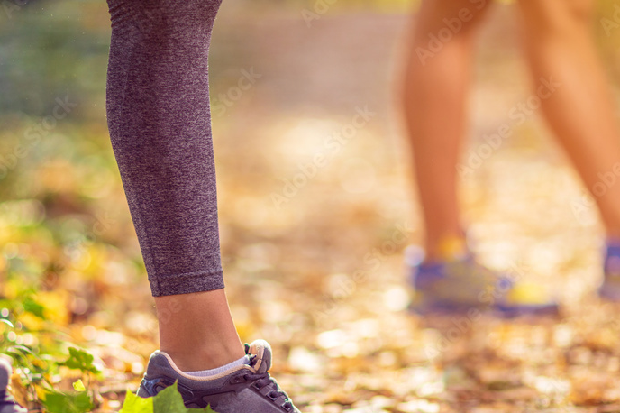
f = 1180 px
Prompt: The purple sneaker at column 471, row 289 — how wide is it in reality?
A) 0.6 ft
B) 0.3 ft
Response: B)

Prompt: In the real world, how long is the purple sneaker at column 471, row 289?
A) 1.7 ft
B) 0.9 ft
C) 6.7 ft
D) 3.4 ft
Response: B)

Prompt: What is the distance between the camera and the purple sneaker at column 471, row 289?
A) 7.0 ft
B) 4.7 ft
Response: A)

